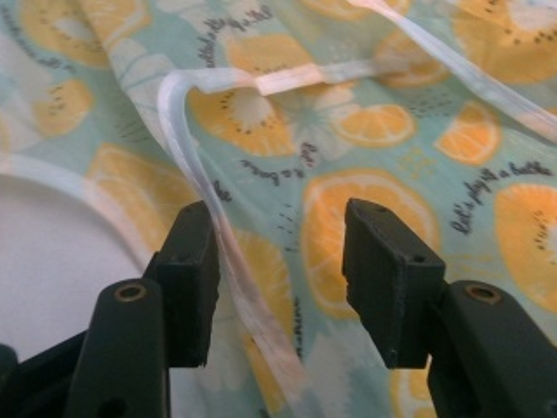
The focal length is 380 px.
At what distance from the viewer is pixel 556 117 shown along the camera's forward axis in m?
0.151

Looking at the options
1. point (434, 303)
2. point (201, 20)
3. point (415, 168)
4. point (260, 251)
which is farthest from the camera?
point (201, 20)

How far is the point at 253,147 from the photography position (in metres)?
0.136

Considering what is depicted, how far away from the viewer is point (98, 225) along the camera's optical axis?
0.128 m

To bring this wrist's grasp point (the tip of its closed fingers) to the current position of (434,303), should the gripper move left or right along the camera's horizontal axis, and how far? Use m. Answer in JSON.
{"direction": "right", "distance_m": 0.029}

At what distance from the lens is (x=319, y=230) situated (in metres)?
0.111

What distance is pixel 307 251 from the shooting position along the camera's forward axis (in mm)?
107

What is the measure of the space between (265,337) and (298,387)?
0.056ft

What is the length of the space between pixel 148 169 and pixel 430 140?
0.349ft

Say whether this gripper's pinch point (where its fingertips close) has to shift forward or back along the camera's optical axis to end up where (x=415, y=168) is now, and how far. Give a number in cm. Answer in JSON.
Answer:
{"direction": "forward", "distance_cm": 2.6}

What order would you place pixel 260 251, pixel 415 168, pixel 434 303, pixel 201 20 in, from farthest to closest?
1. pixel 201 20
2. pixel 415 168
3. pixel 260 251
4. pixel 434 303

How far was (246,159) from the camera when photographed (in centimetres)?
13.3

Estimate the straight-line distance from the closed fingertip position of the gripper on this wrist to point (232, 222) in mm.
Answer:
15

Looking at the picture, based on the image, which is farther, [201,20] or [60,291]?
[201,20]

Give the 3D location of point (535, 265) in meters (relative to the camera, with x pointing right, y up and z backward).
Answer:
(0.080, -0.018, -0.124)

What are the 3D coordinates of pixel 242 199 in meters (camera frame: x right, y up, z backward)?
(-0.012, 0.003, -0.121)

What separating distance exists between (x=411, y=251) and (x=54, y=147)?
0.471ft

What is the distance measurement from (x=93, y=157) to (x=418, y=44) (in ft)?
0.451

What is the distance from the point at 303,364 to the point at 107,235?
7.7 cm

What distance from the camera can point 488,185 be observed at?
0.137 metres

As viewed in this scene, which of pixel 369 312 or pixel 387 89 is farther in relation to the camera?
pixel 387 89

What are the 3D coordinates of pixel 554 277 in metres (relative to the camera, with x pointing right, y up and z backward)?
(0.085, -0.021, -0.123)

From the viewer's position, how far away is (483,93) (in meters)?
0.154

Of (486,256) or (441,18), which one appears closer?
(486,256)

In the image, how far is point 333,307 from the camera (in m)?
0.114

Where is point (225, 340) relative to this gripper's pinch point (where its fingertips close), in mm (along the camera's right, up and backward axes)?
(-16, -34, -3)

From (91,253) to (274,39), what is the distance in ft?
0.373
